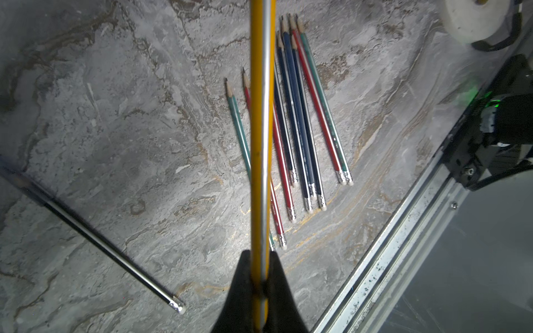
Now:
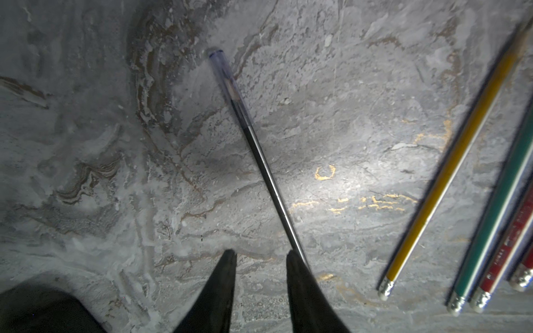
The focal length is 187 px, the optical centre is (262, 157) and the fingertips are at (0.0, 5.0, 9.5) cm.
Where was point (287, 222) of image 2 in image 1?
[124, 264]
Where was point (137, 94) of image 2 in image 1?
out of view
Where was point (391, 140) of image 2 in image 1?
[172, 168]
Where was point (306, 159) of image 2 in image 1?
[118, 204]
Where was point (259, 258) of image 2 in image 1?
[117, 307]
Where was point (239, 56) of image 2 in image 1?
[21, 152]
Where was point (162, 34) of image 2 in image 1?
out of view
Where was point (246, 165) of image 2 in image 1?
[66, 232]
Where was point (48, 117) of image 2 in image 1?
out of view
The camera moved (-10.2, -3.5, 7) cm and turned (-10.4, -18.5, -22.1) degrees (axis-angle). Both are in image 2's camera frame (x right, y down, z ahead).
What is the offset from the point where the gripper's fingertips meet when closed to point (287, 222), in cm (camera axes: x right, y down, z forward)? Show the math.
Match in image 1: (124, 264)
Lens distortion: small
Corrected for the turn = (124, 264) rotated by (10.4, 18.5, 22.1) degrees = (188, 174)
Disparity in x = 188 - 287 = -99 px
Pixels from centre = 188 - 262 = -74 px
Depth = (focal length · move right - pixels from centre · move ahead) / disparity = (187 · (-10.2) - (-74) · 7) / (-99) = (-1907.4 - (-518)) / (-99) = -1389.4 / (-99) = 14.0 cm
Right of the camera ≈ 1.9 cm
Down from the camera ≈ 4.6 cm
From the fingertips = (right, down, depth) - fingertips = (1.9, 4.6, 14.0) - (0.0, 5.0, 9.5) = (1.9, -0.4, 4.5) cm
Would closing now pinch that exact spot? no
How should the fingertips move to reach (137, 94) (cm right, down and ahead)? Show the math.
Match in image 1: out of view, so can't triangulate
Depth by eye ≈ 13.9 cm
Right of the camera ≈ -9.3 cm
Down from the camera ≈ -4.4 cm
From the fingertips = (right, down, depth) - fingertips = (-9.3, -4.4, 13.9) - (0.0, 5.0, 9.5) = (-9.3, -9.4, 4.4) cm
Would closing now pinch that exact spot? no
